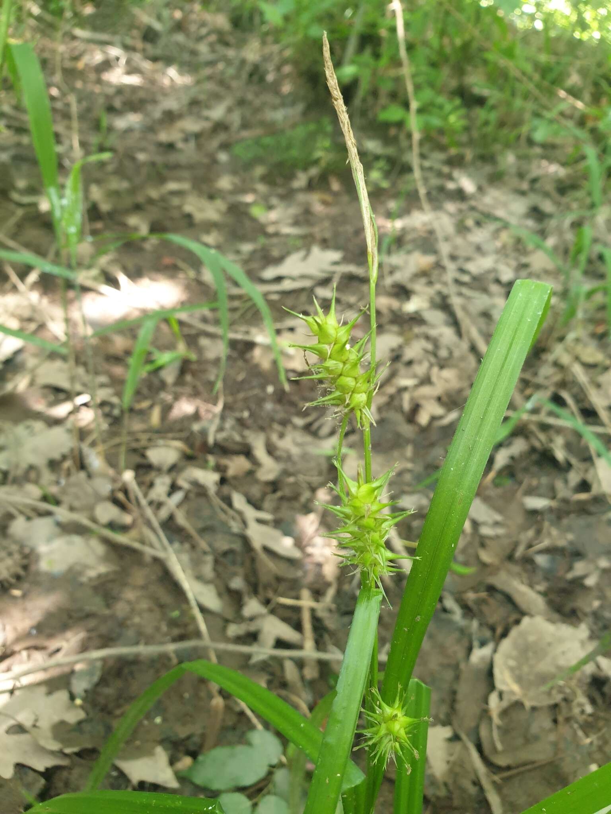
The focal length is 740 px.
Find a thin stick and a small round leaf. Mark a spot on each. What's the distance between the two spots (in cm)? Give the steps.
Thin stick: at (191, 601), depth ≈ 27.9 cm
Small round leaf: at (228, 768), depth ≈ 23.2 cm
Gap in the image plane ≈ 4.4 cm
Depth gap = 27.9 − 23.2 = 4.7 cm
Distance = √(gap in the image plane² + depth gap²) = √(4.4² + 4.7²) = 6.4 cm
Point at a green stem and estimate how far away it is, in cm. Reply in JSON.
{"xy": [372, 370], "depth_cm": 14.0}
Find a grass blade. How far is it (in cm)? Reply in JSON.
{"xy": [461, 479], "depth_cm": 16.6}
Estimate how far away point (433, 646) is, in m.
0.278
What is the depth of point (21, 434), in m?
0.322
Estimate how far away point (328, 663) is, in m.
0.272
